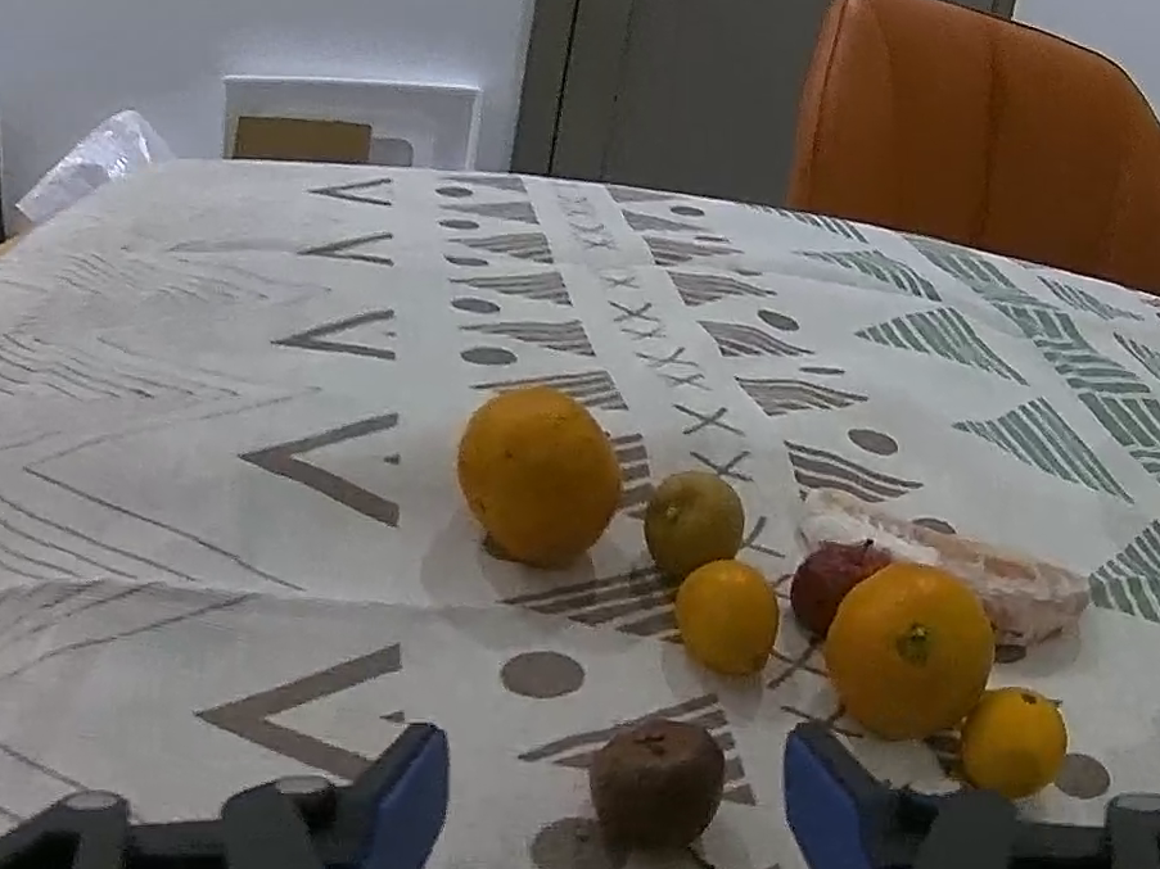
> Before I pick it up, is the small yellow-brown round fruit near (x=727, y=607) wider than 0.053 meters? Reply YES or NO.
NO
> If I drew a straight line from the orange fruit near (x=912, y=642) to the dark brown fruit near (x=655, y=781), how long would it be (m)? Tell me briefly.
About 0.063 meters apart.
> checking depth order, the small yellow-brown round fruit near (x=727, y=607) or the dark brown fruit near (x=655, y=781) nearer the camera? Answer in a sentence.
Pretty sure it's the dark brown fruit.
> To grasp the dark brown fruit near (x=655, y=781), what opening width is needed (m)? Tell me briefly.
Close to 0.024 meters.
